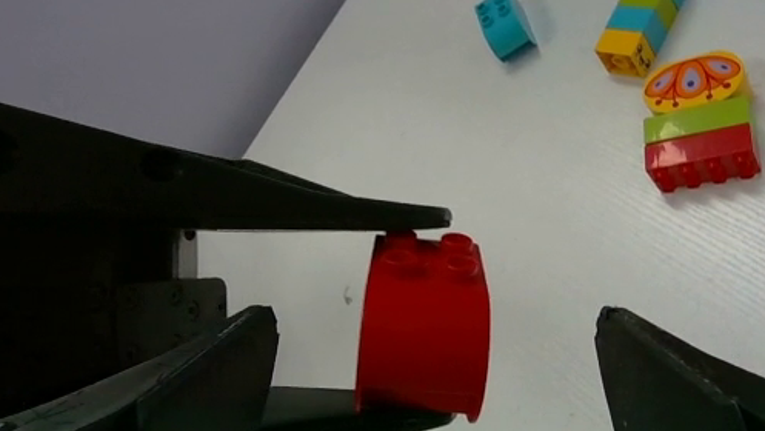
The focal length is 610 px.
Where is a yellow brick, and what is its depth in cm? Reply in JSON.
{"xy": [625, 53], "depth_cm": 42.5}
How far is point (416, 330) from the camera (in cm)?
14.8
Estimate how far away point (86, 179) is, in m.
0.128
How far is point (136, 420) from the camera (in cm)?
8.3
